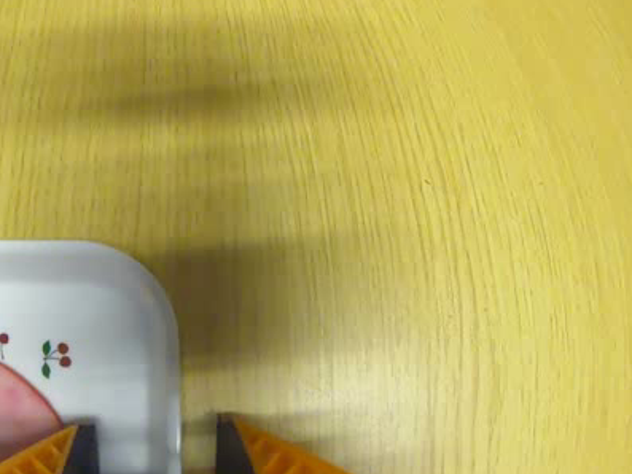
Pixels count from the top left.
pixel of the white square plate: <140, 326>
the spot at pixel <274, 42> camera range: 0.21m.
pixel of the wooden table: <395, 151>
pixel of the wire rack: Not visible.
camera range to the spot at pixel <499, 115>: 0.22m.
